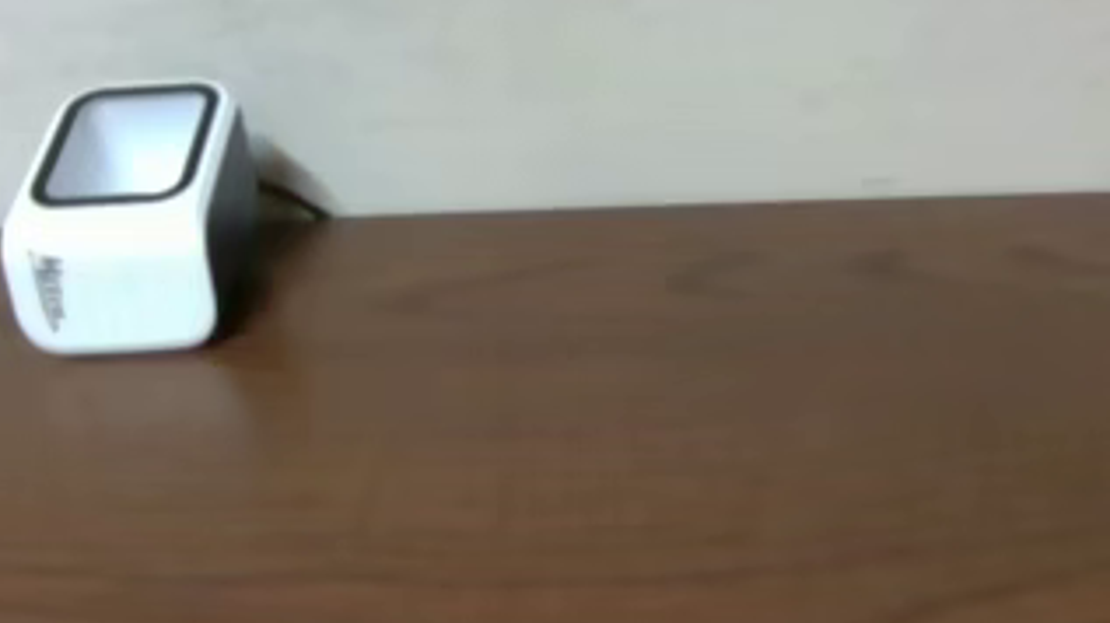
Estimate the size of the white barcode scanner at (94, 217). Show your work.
True size: about 10.2 cm
Edges: (8, 217), (253, 217)
Size in pixels = 253 - 8 = 245 px
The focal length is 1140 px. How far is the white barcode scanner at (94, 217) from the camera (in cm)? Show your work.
Depth = focal length * true size / size in pixels = 1140 * 10.2 / 245 = 47.5 cm
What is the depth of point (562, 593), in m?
0.35
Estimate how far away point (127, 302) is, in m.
0.48
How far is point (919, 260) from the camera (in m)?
0.54
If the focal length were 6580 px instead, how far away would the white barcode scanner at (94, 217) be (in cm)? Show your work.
Depth = focal length * true size / size in pixels = 6580 * 10.2 / 245 = 273.9 cm
